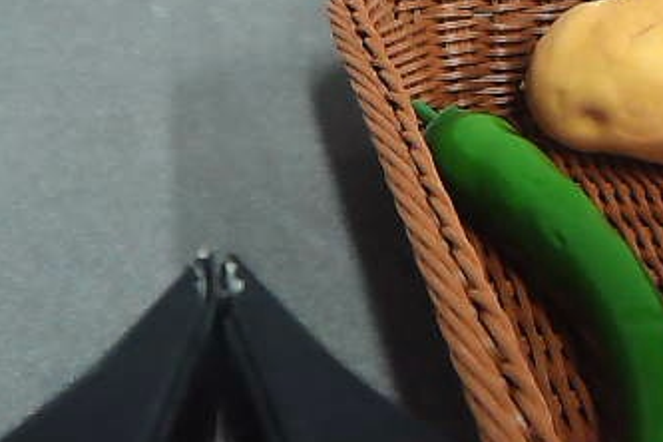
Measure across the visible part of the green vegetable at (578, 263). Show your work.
Real size ≈ 3.2 cm
Endpoints: (533, 292), (622, 236)
Size in pixels = √((622 − 533)² + (292 − 236)²) = 105 px
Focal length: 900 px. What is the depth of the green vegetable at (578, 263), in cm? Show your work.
Depth = focal length × real size / size in pixels = 900 × 3.2 / 105 = 27.4 cm
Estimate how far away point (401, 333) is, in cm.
28.0
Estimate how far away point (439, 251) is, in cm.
22.2
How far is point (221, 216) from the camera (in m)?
0.325
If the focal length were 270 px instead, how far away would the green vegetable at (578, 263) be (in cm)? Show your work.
Depth = focal length × real size / size in pixels = 270 × 3.2 / 105 = 8.2 cm
